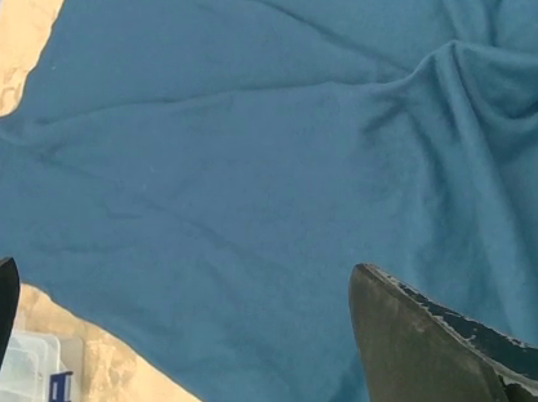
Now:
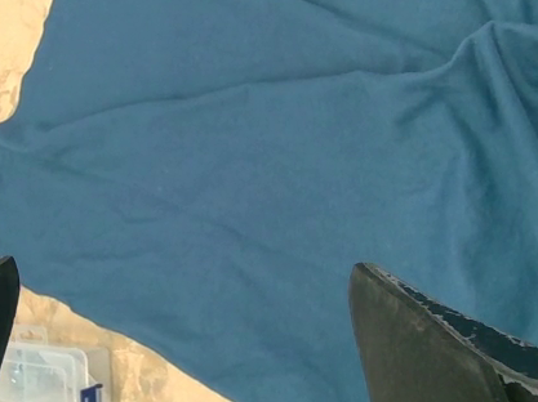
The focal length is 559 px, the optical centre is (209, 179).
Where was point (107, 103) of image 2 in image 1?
[103, 103]
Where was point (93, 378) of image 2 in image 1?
[64, 365]
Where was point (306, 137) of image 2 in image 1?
[283, 144]
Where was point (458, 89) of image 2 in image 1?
[419, 101]
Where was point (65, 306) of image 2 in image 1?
[46, 295]
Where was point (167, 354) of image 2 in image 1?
[137, 347]
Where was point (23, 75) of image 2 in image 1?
[28, 73]
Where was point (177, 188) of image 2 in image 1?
[160, 187]
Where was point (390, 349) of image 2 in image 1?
on the gripper
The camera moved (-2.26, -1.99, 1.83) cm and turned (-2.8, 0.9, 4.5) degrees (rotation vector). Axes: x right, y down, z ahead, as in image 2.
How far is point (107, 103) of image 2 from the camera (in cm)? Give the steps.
Same point in image 1: (103, 103)
Lens distortion: small
Corrected for the turn = (103, 103) rotated by (2.8, -0.9, -4.5) degrees = (86, 84)
Parallax in x = 86 − 107 = -21 px
Pixels from centre = 86 − 209 = -123 px
Depth = (focal length × move right − pixels from centre × move ahead) ÷ parallax = (559 × (-2.26) − (-123) × 1.83) ÷ (-21) = (-1263.34 − (-225.09)) ÷ (-21) = -1038.25 ÷ (-21) = 49.4 cm
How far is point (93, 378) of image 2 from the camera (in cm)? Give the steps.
Same point in image 1: (64, 365)
Lens distortion: small
Corrected for the turn = (64, 365) rotated by (2.8, -0.9, -4.5) degrees = (71, 347)
Parallax in y = 347 − 378 = -31 px
Pixels from centre = 347 − 179 = 168 px
Depth = (focal length × move down − pixels from centre × move ahead) ÷ parallax = (559 × (-1.99) − 168 × 1.83) ÷ (-31) = (-1112.41 − 307.44) ÷ (-31) = -1419.85 ÷ (-31) = 45.8 cm
